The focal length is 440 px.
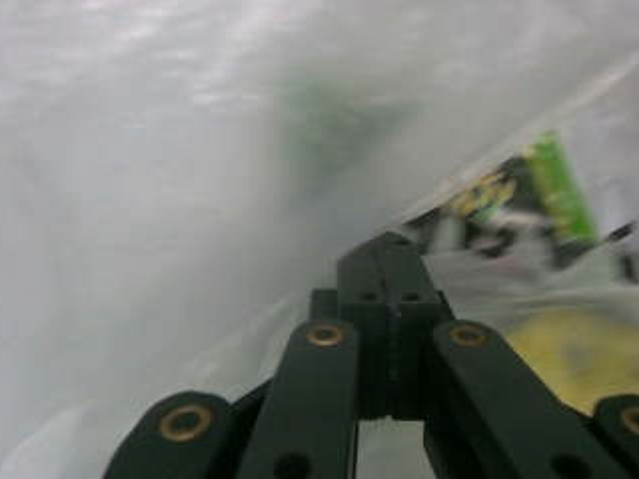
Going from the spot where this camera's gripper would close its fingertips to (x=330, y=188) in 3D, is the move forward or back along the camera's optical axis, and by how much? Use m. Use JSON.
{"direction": "forward", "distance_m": 0.026}

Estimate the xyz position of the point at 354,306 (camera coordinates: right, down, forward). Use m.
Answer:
(0.006, 0.012, 0.077)

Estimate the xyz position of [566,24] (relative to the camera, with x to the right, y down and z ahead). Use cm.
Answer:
(9.9, -8.6, 17.0)

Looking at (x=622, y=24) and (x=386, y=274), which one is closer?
(x=386, y=274)

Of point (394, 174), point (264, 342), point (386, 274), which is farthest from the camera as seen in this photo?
point (394, 174)

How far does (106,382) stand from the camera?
107 millimetres

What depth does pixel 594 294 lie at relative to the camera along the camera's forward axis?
0.416 feet

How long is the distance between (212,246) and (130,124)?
66 mm

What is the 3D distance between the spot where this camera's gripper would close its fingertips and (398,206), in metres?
0.036

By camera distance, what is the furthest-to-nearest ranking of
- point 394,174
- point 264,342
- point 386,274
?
point 394,174 > point 264,342 > point 386,274

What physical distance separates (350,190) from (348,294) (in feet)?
0.216

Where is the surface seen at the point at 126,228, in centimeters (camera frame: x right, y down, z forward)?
(-5.4, -0.3, 12.3)

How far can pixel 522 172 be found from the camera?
14.4 cm

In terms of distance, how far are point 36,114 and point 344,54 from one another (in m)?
0.121

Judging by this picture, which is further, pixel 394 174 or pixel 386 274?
pixel 394 174

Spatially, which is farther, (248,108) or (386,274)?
(248,108)

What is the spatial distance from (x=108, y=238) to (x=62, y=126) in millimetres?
73

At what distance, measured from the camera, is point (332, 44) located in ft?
0.542

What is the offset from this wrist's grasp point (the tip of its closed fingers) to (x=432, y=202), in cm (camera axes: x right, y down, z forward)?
(2.5, -2.0, 2.8)

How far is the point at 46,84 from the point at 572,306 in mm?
209

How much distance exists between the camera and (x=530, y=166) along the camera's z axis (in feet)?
0.475

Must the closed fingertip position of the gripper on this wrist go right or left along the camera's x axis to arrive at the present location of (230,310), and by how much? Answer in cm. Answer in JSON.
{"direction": "left", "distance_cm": 3.7}

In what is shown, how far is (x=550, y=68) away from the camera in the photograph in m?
0.163

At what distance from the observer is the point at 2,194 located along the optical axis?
0.152 m

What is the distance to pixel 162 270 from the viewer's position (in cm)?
11.8

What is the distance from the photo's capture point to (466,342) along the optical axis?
0.222 feet

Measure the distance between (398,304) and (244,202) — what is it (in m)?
0.070
